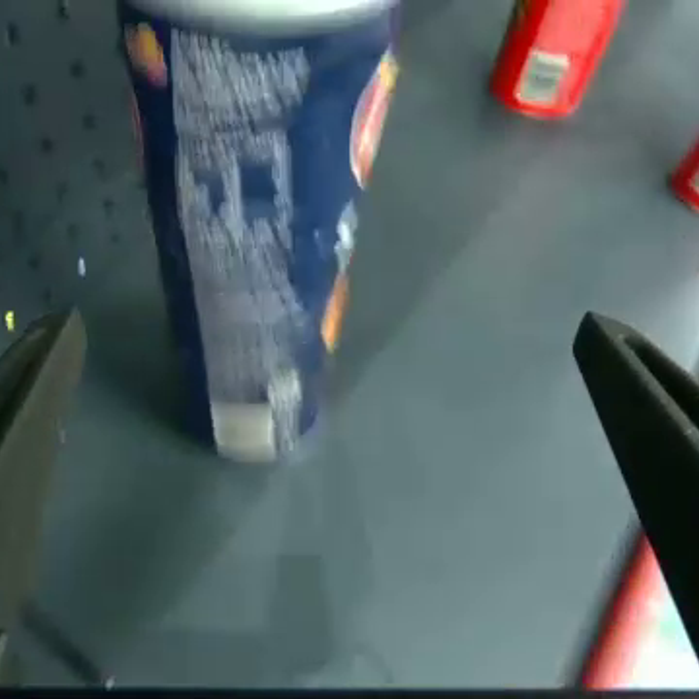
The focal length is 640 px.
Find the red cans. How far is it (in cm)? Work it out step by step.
Pixel: (550, 47)
Edges: (506, 35), (596, 65)
Span in the image = √((596 - 506)² + (65 - 35)²) = 95 px
Actual span ≈ 6.3 cm
Depth = focal length × actual span / span in the image = 640 × 6.3 / 95 = 42.4 cm
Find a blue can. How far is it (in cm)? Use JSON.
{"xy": [247, 232], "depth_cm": 18.1}
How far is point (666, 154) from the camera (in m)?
0.450
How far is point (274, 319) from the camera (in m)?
0.213
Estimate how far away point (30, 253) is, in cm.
30.5
